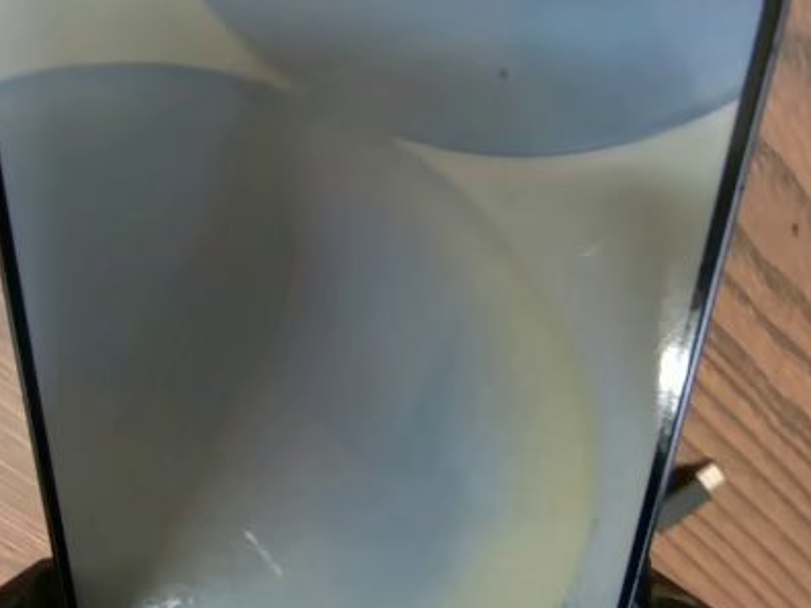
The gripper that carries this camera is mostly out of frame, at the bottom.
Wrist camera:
Tell me the up/down offset of the phone seen at (363, 205) relative to the end effector's line of sight in the wrist image. In millimetres, please. -> 58mm up
